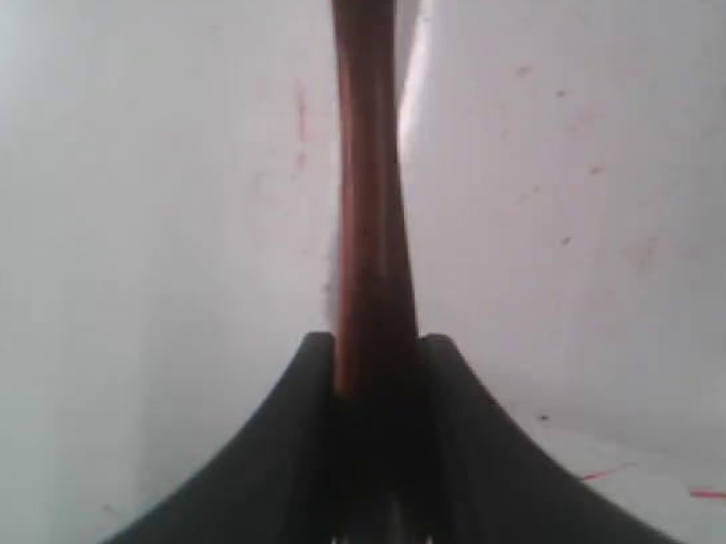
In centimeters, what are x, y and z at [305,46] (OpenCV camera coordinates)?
(-2.5, -9.6, 27.4)

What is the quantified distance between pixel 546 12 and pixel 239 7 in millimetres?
133

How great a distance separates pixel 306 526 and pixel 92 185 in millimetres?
295

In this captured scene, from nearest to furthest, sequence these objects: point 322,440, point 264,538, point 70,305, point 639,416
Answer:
1. point 264,538
2. point 322,440
3. point 639,416
4. point 70,305

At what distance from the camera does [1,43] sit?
1.117 ft

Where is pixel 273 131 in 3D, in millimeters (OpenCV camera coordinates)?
(-40, -62, 287)

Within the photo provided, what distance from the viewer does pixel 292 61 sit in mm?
278

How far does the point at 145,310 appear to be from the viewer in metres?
0.331

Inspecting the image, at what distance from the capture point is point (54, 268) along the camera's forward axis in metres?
0.350

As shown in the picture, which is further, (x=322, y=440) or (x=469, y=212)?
(x=469, y=212)

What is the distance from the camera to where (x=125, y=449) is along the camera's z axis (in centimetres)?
35.0

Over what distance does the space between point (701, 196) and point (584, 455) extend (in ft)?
0.350

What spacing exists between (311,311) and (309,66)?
10.7 cm

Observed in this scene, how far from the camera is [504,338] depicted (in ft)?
0.851

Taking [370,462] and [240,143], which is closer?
[370,462]

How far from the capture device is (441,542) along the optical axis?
81mm

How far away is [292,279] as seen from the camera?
29.4 centimetres
